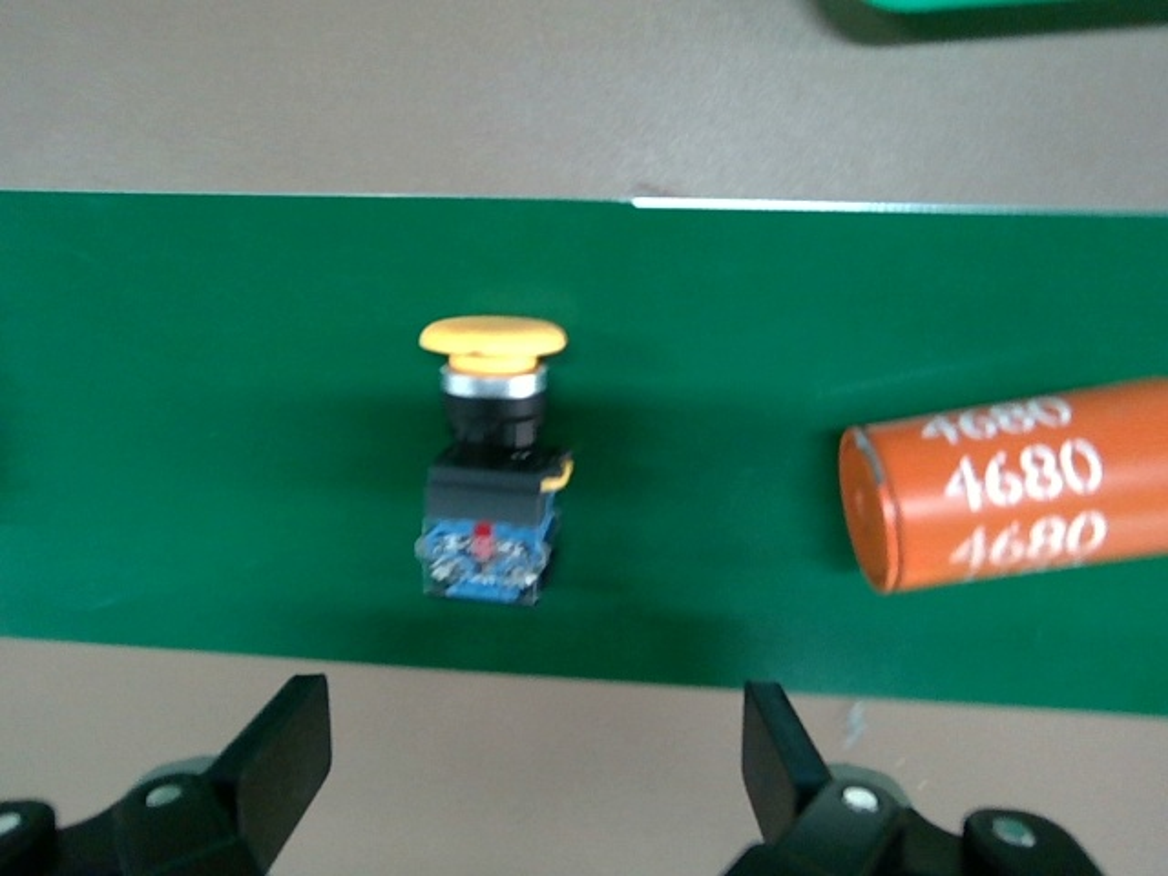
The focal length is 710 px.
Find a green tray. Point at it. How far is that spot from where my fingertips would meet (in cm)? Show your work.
Where the fingertips would meet: pixel (542, 697), depth ≈ 16.4 cm
Green tray: pixel (221, 409), depth ≈ 21.9 cm
Ahead = object depth − fingertip depth = 21.9 − 16.4 = 5.5 cm
Right of the fingertips ≈ -10.4 cm
Down from the fingertips ≈ -6.9 cm
Distance = √(ahead² + right² + down²) = √(5.5² + (-10.4)² + (-6.9)²) = 13.6 cm
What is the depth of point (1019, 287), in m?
0.193
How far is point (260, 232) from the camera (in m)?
0.207
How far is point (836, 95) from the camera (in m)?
0.249
